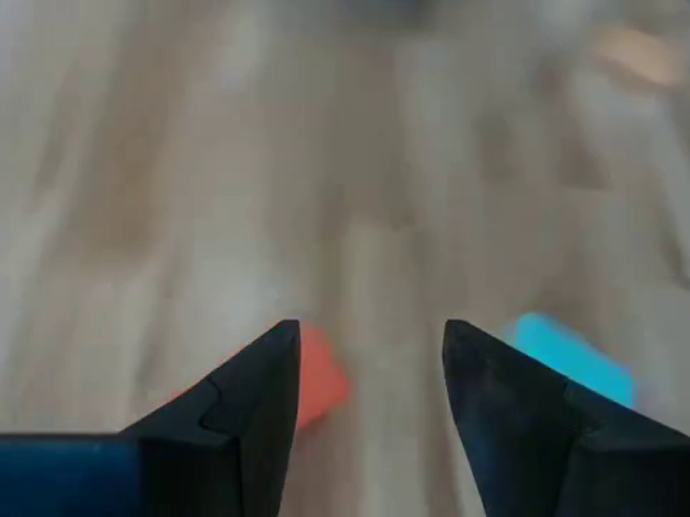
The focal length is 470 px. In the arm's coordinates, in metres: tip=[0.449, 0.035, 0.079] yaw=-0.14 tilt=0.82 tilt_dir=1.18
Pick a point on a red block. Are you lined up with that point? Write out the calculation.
Red block: at (321, 381)
Where the gripper would land if it went straight down: (303, 400)
Offset right in the image ≈ 0.007 m
Offset up in the image ≈ 0.008 m
Image right, in the arm's axes = (cos(yaw), sin(yaw)) = (cos(-0.14), sin(-0.14)) = (0.990, -0.140)
Image up, in the arm's axes = (-sin(yaw), cos(yaw)) = (0.140, 0.990)
Move = offset right × image right + offset up × image up = 0.007 × (0.990, -0.140) + 0.008 × (0.140, 0.990) = (0.008, 0.007) m
Goal = tip + move = (0.449, 0.035) + (0.008, 0.007) = (0.457, 0.042) m
Distance to move = √(0.008² + 0.007²) = 0.011 m
Lined up (within 0.02 m)? 0.011 < 0.02, so yes
